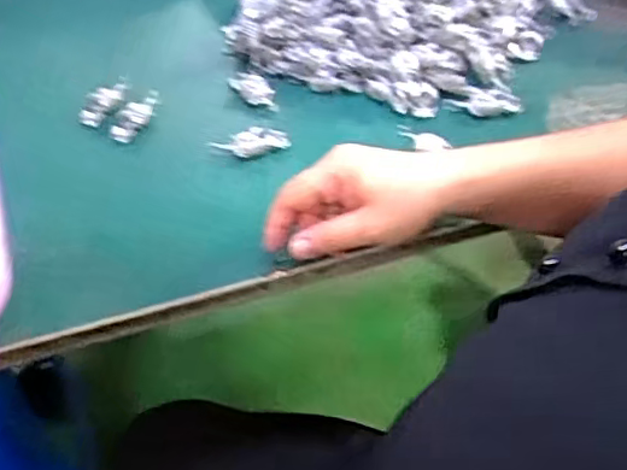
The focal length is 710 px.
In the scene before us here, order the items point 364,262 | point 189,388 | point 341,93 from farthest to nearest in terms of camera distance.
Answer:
point 189,388
point 341,93
point 364,262

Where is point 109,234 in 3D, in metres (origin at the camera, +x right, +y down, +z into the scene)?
(-0.140, 0.000, 0.486)

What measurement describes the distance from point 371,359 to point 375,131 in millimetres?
777

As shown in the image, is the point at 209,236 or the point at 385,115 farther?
the point at 385,115

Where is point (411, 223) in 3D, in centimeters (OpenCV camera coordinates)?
(6.0, -0.7, 43.6)

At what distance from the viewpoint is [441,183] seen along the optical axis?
43.3cm

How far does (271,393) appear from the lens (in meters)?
1.246

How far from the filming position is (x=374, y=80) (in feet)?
1.925

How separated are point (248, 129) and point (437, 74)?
16.6 cm

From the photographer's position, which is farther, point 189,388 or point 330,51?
point 189,388

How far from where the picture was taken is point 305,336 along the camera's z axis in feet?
3.993

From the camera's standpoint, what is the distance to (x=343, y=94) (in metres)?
0.590

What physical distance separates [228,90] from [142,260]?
7.19 inches

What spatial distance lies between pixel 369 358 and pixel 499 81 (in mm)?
758

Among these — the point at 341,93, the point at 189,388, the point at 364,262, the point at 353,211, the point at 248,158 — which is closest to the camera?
the point at 353,211

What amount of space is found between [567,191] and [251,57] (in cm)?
29.7

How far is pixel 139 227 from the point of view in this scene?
1.622 ft

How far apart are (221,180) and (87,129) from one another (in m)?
0.123

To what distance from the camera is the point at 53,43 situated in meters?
0.665

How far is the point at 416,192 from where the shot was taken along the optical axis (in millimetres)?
433

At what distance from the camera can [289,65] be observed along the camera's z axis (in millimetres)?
606

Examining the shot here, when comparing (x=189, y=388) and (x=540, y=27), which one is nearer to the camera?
(x=540, y=27)

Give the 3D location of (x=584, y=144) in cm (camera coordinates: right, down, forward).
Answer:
(16.8, -5.7, 44.5)
